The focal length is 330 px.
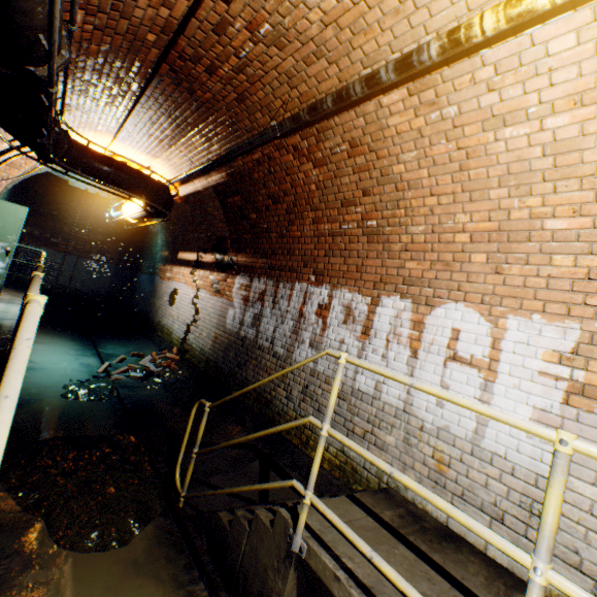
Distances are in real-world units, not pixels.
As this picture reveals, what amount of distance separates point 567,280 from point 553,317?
29cm

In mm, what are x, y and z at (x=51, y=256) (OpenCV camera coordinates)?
(-9839, -1693, 13004)

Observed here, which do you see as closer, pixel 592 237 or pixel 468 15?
pixel 468 15

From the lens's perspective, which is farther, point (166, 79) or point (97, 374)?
point (97, 374)

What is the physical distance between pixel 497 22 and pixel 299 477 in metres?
4.54

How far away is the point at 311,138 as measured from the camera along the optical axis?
3974mm

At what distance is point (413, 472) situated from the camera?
3.22m

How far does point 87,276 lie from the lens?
13835 millimetres

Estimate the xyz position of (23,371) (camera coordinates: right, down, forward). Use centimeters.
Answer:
(-79, 21, 95)

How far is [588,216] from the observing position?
237cm

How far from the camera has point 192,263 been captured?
8885 millimetres

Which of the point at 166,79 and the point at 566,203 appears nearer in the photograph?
the point at 566,203

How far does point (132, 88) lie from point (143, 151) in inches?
85.9

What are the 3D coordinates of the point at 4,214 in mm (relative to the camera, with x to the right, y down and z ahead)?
(-6269, -1787, 6941)

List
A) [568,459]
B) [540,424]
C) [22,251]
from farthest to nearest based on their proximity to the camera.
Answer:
[22,251] → [540,424] → [568,459]

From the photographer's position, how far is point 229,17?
276 centimetres

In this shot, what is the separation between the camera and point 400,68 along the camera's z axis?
2.30m

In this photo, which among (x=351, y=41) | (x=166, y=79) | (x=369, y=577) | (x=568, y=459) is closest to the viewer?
(x=568, y=459)

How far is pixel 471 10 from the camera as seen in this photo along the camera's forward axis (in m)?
2.18

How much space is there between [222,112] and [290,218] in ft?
5.72

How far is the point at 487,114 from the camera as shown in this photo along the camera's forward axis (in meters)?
2.57

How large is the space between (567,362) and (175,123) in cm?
558

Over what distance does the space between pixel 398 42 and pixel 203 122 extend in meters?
3.08
